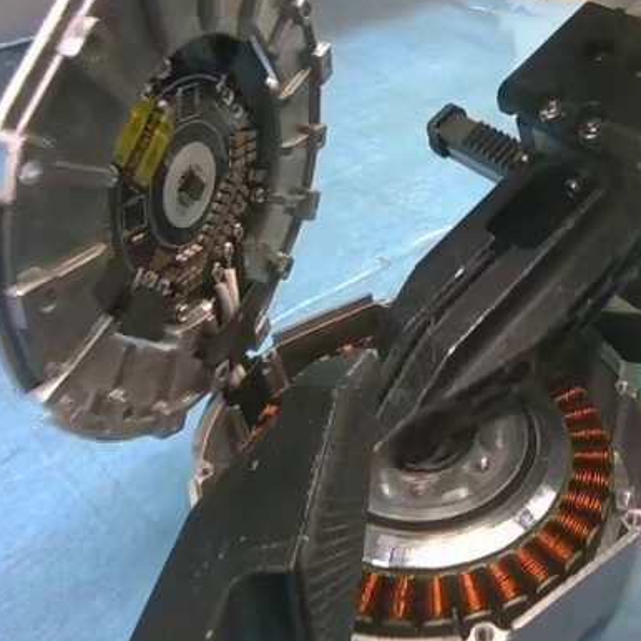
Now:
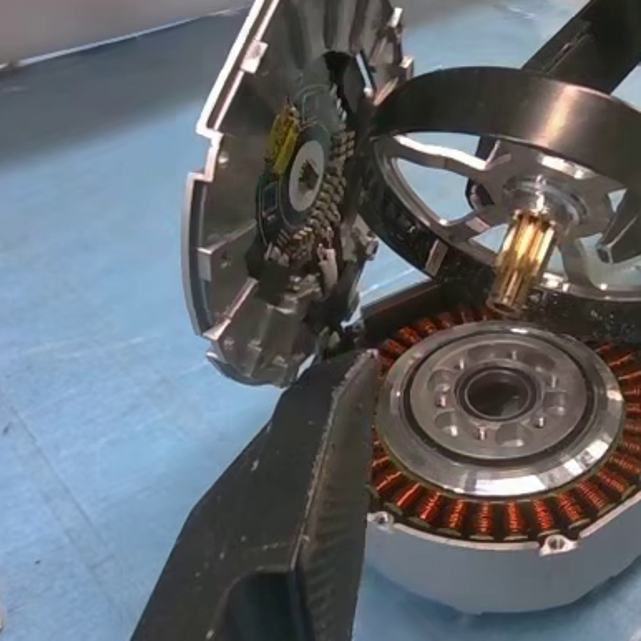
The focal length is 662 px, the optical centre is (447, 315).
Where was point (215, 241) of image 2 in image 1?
[31, 278]
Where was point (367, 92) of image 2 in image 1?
[271, 83]
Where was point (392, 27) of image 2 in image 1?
[297, 7]
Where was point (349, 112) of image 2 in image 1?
[247, 107]
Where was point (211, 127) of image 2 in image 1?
[12, 127]
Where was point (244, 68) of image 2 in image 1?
[62, 51]
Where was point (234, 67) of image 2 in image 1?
[46, 49]
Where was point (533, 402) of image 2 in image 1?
[468, 448]
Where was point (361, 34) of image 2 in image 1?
[254, 13]
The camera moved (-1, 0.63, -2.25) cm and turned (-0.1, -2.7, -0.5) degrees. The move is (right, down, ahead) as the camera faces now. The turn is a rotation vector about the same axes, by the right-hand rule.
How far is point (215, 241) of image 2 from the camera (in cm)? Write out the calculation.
Same point in image 1: (31, 278)
Lens distortion: too large to triangulate
Estimated depth ≈ 10.6 cm
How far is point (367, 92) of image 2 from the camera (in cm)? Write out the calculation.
Same point in image 1: (271, 83)
Lens distortion: small
With the camera's turn undone = (271, 83) rotated by (0.1, 2.7, 0.5) degrees = (306, 83)
Shift in x = 306 - 367 = -61 px
Pixels from centre = 306 - 447 = -141 px
Depth = (focal length · move right - pixels from centre · move ahead) / shift = (662 · (-1) - (-141) · (-2.25)) / (-61) = (-662 - 317.25) / (-61) = -979.25 / (-61) = 16.1 cm
